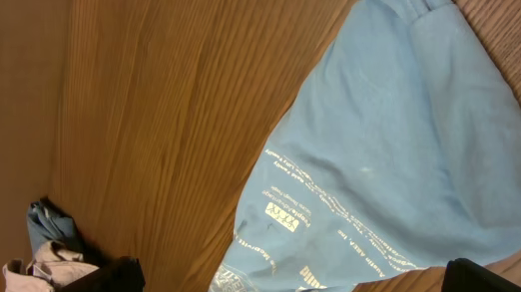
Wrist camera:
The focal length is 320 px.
Depth of the T-shirt located at [394, 157] from the viewer in inches? Number only.
10.9
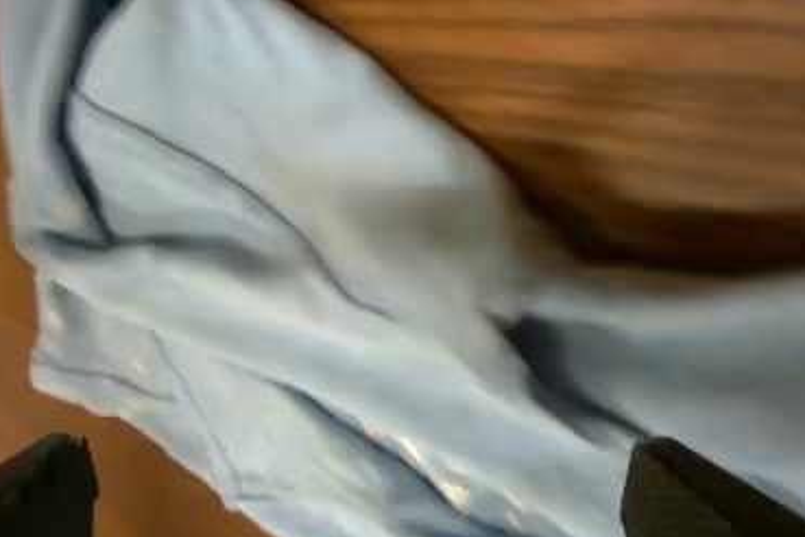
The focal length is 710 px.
Depth of the wrinkled shirt located at [319, 280] from the viewer in inches? Number only.
8.2
